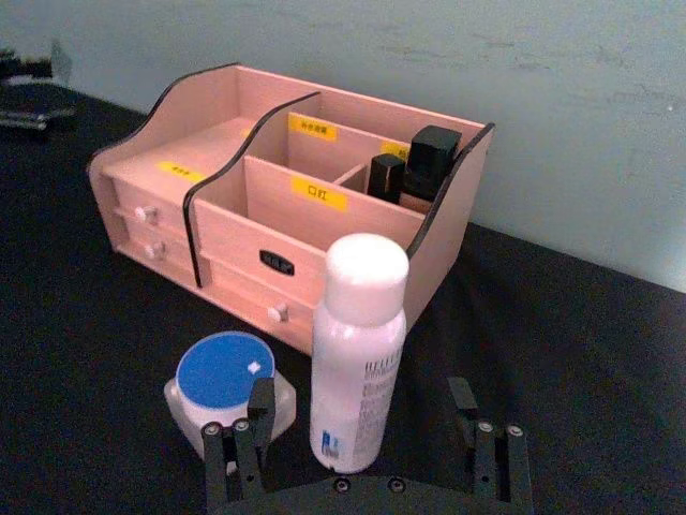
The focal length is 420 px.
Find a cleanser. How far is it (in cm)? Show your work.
Position in the image: (359, 355)
Edge pixels: (313, 350), (400, 356)
Size in the image = sqrt((400 - 313)**2 + (356 - 350)**2) = 87 px
Physical size ~ 4.0 cm
Distance = focal length * physical size / size in the image = 420 * 4.0 / 87 = 19.3 cm
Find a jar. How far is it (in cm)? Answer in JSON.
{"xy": [226, 387], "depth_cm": 22.5}
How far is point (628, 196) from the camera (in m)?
0.40
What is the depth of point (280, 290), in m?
0.31
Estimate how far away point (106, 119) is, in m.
0.67
